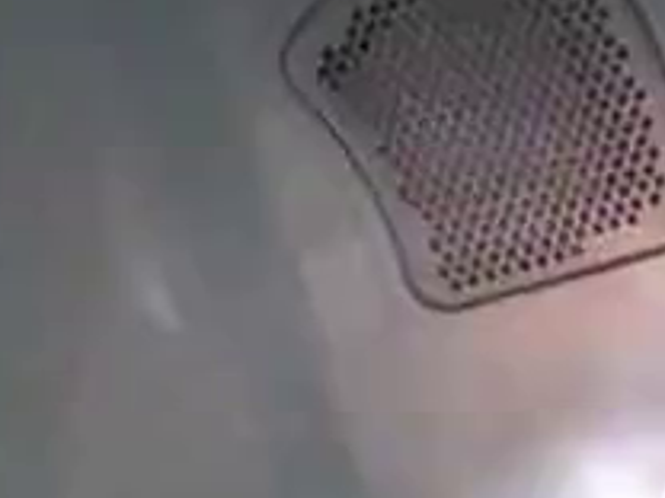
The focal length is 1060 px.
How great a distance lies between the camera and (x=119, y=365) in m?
0.573

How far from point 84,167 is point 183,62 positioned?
7.6 cm

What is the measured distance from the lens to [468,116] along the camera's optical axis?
0.549 m

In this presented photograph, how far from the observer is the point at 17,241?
1.854 feet

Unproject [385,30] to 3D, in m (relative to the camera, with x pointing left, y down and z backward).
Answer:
(-0.028, -0.112, -0.546)

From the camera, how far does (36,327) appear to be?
57.1cm

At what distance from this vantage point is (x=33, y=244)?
0.565 meters

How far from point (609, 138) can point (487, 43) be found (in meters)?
0.080

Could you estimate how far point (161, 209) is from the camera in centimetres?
56.2

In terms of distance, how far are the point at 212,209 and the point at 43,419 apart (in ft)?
0.488

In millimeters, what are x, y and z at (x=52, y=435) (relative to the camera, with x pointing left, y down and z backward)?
(152, 102, -578)

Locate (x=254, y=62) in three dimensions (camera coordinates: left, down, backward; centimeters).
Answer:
(4.0, -9.6, -55.2)

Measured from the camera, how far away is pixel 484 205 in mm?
553

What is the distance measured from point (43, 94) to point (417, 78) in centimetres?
19.3

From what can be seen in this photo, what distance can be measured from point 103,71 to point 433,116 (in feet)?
0.563

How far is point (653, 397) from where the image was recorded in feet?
1.806

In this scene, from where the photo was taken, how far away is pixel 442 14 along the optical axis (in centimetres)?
54.3

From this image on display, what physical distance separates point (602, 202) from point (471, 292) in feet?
0.271
